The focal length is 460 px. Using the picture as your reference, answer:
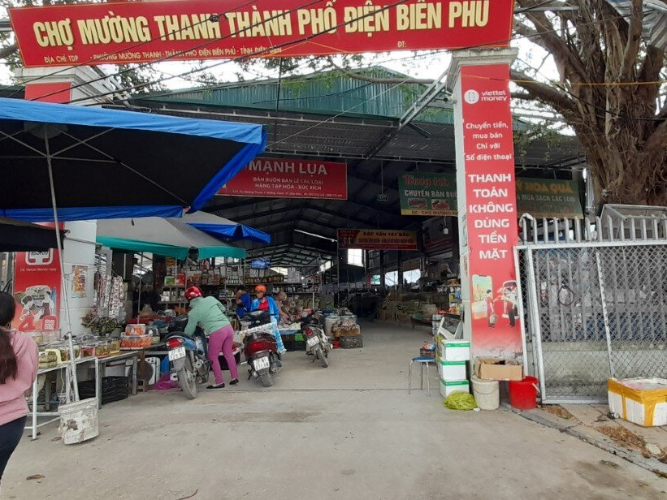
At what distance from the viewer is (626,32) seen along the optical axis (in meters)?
6.51

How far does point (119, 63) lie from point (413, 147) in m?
6.58

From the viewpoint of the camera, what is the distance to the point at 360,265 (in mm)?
29717

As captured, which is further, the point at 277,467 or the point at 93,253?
the point at 93,253

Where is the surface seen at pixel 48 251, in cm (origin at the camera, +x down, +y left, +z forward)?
(2, 386, 661)

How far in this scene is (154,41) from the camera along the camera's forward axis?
692 cm

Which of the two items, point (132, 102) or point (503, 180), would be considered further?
point (132, 102)

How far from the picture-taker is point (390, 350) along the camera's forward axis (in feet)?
33.2

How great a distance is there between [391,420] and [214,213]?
13301 mm

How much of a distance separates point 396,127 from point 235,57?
13.2 feet

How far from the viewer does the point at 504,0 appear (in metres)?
6.01

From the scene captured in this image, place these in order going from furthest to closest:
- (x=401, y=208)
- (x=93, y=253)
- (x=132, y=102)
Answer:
(x=401, y=208) → (x=132, y=102) → (x=93, y=253)

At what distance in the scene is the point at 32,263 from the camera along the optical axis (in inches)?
265

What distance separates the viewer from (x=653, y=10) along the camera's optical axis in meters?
5.67

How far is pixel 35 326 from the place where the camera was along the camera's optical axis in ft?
21.7

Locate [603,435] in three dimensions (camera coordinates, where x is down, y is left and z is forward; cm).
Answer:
(172, -250, 411)

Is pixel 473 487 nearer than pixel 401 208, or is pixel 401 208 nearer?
pixel 473 487

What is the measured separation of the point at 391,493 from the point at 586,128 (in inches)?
270

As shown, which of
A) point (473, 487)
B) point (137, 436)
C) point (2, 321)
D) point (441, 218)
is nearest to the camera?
point (2, 321)

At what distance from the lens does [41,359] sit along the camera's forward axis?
16.6 ft

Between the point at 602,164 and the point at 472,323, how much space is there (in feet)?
13.8

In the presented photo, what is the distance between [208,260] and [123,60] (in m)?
6.80

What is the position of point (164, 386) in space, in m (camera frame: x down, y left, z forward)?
(1.93, 2.36, 6.72)
